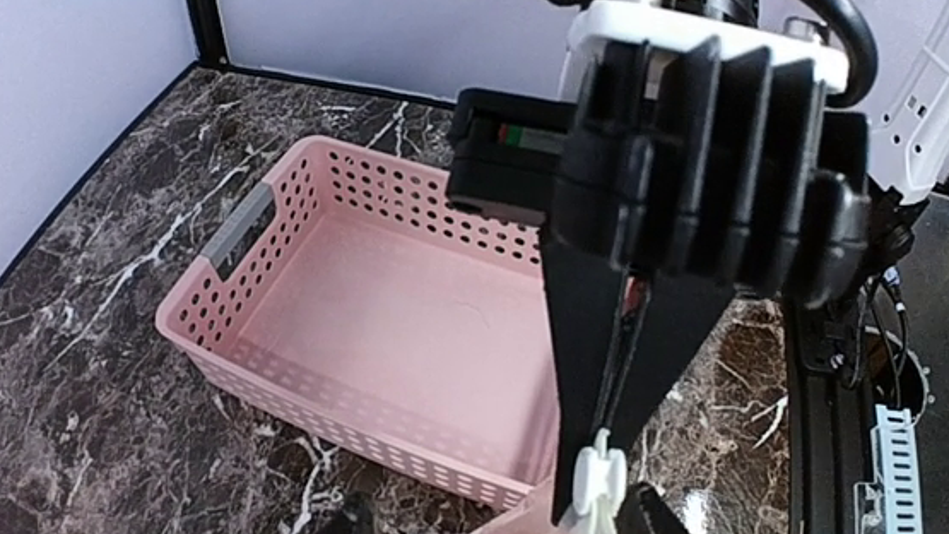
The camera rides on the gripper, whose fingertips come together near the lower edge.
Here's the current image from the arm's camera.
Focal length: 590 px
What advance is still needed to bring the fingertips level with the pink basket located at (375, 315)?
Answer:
about 30.7 centimetres
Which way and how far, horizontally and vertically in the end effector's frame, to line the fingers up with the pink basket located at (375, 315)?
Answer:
left: 9.2 centimetres; down: 17.3 centimetres
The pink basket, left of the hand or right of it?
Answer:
left
